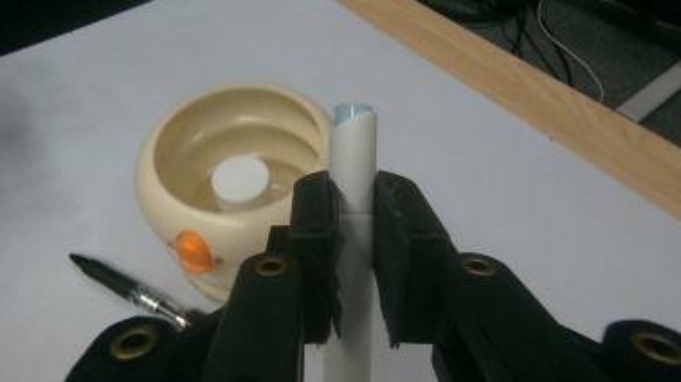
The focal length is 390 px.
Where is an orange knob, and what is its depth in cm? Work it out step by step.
Pixel: (197, 262)
Opposite edges: (182, 232), (201, 271)
Size in pixels = √((201 - 182)² + (271 - 232)²) = 43 px
Actual size ≈ 1.9 cm
Depth = focal length × actual size / size in pixels = 390 × 1.9 / 43 = 17.2 cm
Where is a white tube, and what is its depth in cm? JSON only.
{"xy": [354, 134], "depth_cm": 9.2}
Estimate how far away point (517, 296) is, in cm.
6.2
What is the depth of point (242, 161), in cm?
17.6
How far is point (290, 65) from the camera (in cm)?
36.9
